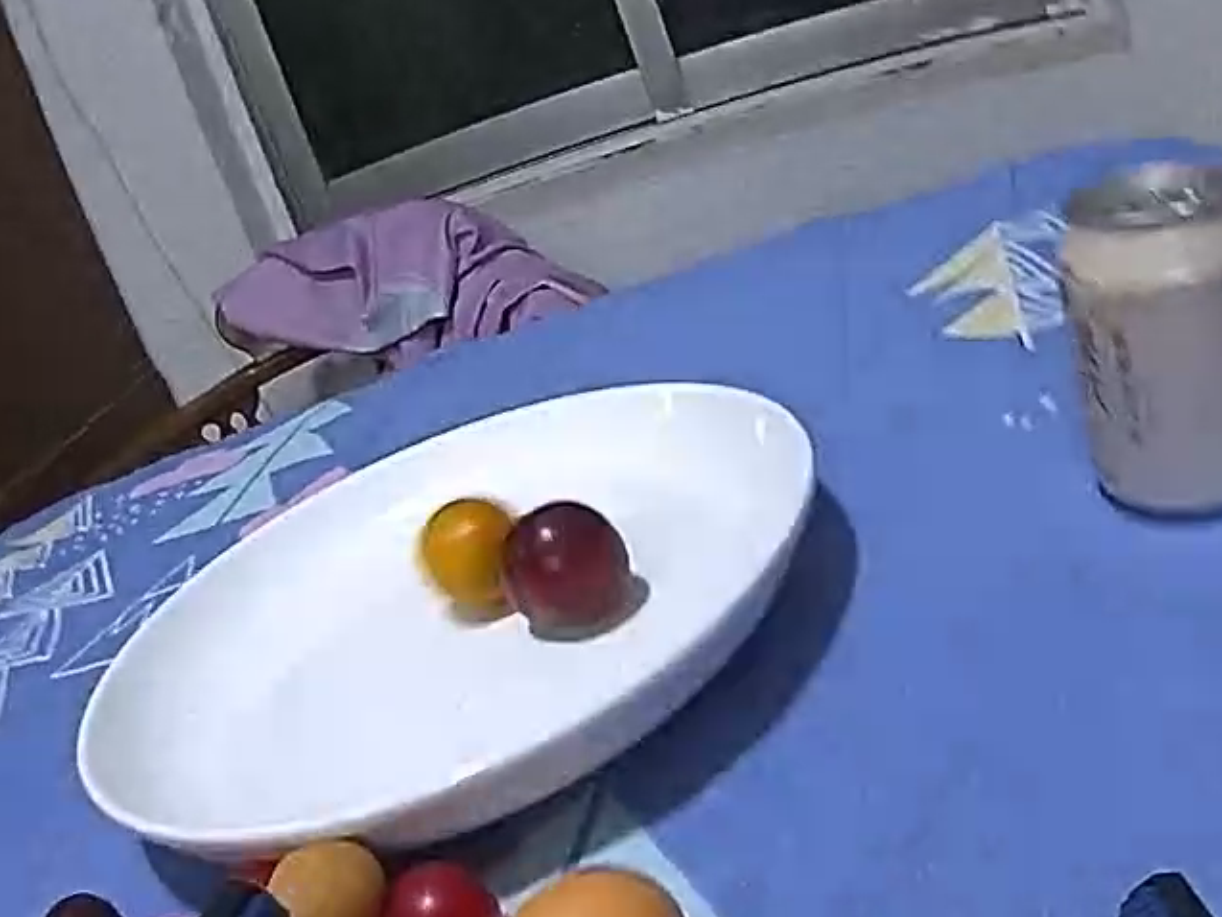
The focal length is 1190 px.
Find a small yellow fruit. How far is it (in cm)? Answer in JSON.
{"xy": [469, 547], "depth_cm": 38.3}
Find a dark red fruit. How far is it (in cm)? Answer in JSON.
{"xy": [566, 568], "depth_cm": 34.4}
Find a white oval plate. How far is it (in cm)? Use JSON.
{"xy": [317, 724], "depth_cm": 36.8}
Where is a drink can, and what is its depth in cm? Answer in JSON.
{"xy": [1180, 340], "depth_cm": 29.2}
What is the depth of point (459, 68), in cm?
149.9
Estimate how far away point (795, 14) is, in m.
1.42
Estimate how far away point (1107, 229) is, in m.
0.29
